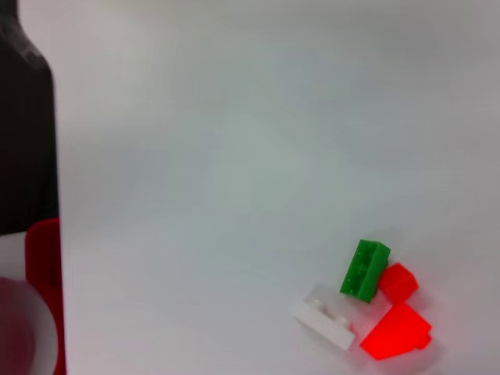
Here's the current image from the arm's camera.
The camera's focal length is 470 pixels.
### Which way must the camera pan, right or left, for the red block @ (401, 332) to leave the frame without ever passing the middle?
left

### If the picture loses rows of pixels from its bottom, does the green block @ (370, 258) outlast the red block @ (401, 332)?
yes

